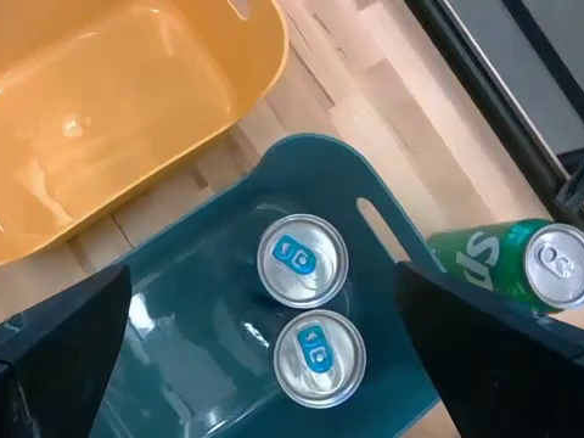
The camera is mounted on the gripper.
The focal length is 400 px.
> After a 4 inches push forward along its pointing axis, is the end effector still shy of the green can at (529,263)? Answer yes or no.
yes
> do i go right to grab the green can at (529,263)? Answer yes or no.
yes
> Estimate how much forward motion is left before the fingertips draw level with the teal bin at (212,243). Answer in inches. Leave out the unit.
8.6
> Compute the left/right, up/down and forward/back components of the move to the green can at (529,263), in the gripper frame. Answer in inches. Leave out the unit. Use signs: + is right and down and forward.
[7.0, 2.4, 5.0]
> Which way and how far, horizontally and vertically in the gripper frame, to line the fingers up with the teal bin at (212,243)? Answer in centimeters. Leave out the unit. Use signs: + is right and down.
[-3.0, 8.8]
